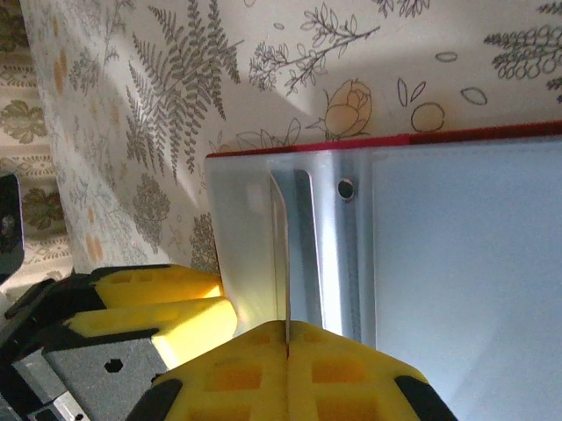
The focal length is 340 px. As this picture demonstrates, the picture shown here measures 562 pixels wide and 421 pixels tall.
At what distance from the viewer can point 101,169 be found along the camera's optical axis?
32.4 cm

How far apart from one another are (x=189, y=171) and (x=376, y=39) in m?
0.13

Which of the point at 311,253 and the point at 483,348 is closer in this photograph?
the point at 483,348

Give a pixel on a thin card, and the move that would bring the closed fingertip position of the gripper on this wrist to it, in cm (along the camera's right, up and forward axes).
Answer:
(285, 263), offset (0.0, 1.7, 2.9)

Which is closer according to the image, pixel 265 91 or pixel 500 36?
pixel 500 36

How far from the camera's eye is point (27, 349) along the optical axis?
12.3 centimetres

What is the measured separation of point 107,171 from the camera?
307 mm

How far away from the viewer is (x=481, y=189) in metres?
0.08

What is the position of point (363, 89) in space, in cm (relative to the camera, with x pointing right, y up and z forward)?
(2.4, 3.6, 10.2)

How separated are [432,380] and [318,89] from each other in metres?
0.10

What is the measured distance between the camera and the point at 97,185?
34.4 centimetres

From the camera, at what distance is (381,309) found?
104mm

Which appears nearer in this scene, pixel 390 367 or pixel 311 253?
pixel 390 367

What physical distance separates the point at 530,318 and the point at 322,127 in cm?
7.8

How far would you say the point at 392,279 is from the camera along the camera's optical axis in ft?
0.32

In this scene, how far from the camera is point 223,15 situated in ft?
0.47

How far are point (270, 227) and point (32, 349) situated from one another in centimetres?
9.6

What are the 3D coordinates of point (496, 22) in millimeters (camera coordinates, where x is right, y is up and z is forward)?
(47, 41, 74)
